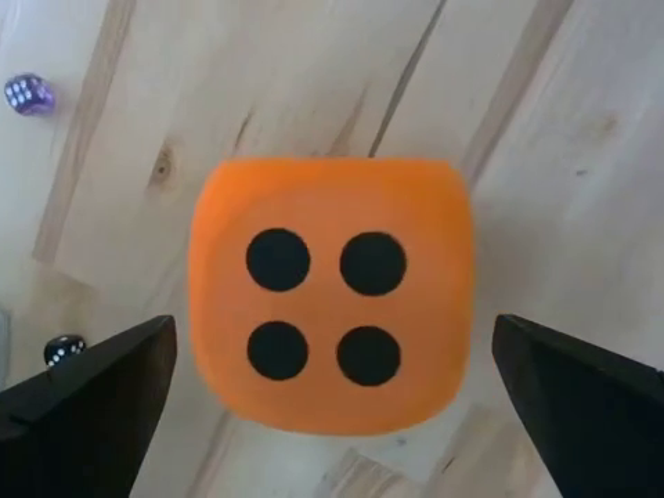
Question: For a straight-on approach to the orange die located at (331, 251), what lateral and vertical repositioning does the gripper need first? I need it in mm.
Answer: That's 1 mm to the left and 16 mm up.

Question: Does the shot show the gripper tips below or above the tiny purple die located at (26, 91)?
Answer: In the shot, the gripper tips are below the tiny purple die located at (26, 91).

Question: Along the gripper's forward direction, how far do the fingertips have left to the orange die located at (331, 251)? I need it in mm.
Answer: 13 mm along the approach axis.

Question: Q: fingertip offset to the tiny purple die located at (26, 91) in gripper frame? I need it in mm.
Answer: Should be 126 mm to the left, 55 mm up and 105 mm forward.

